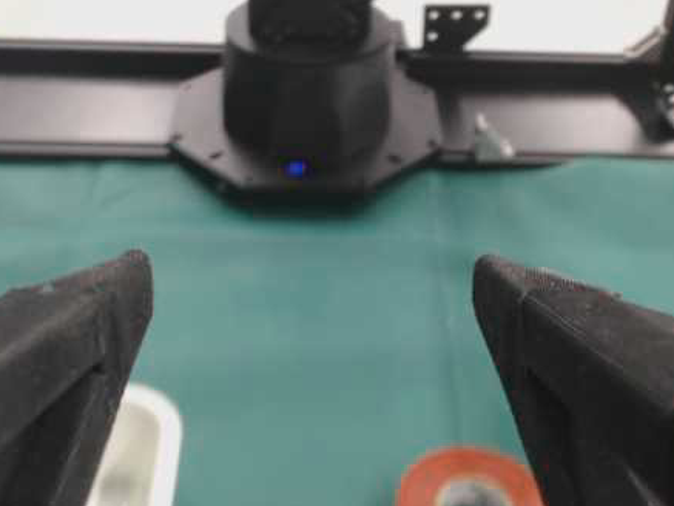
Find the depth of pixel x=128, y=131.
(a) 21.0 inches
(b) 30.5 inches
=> b
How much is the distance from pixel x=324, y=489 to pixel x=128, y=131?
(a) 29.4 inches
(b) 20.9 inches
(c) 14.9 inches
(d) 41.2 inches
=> c
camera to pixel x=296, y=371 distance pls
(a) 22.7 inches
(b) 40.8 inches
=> a
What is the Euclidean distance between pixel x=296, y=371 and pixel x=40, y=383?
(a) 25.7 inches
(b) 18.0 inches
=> b
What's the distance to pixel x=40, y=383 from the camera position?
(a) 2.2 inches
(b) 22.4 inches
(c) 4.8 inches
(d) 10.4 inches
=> c
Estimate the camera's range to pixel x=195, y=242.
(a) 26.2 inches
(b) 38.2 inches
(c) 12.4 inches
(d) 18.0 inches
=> a
